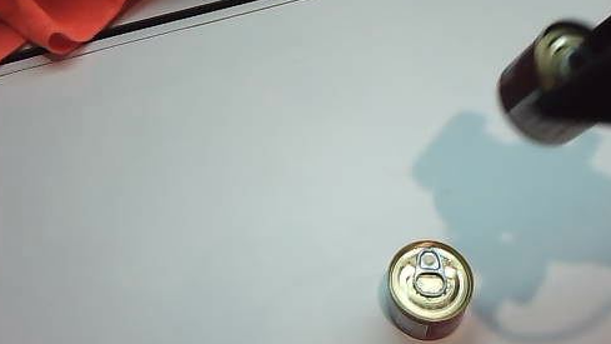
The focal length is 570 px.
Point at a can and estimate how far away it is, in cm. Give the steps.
Position in the image: (430, 277)
Edges: (430, 240), (430, 339)
Span in pixels = 339 - 240 = 99 px
Physical span: about 6.2 cm
Depth = focal length * physical span / span in pixels = 570 * 6.2 / 99 = 35.7 cm
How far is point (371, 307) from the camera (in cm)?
38.8
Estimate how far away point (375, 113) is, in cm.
49.3
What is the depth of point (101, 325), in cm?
38.6
